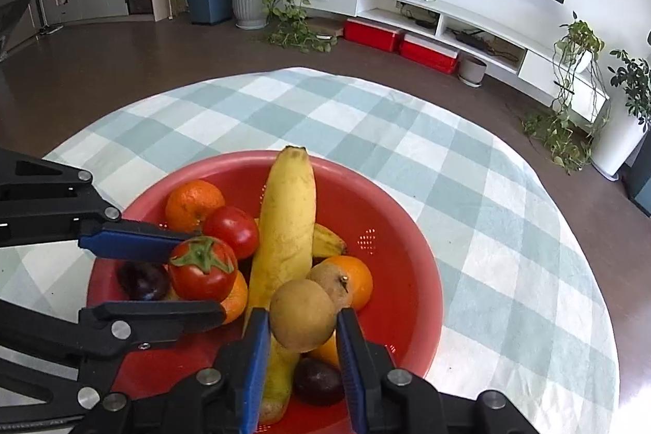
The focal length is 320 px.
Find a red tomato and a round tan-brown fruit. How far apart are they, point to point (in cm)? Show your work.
Red tomato: pixel (201, 264), depth ≈ 12.3 cm
Round tan-brown fruit: pixel (301, 311), depth ≈ 10.7 cm
Offset across the image ≈ 4.3 cm
Depth offset = 12.3 − 10.7 = 1.6 cm
Distance = √(offset across the image² + depth offset²) = √(4.3² + 1.6²) = 4.6 cm
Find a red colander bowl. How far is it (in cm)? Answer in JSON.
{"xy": [402, 316], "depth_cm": 15.8}
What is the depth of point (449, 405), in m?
0.07
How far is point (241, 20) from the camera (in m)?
1.83
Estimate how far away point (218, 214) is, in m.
0.17
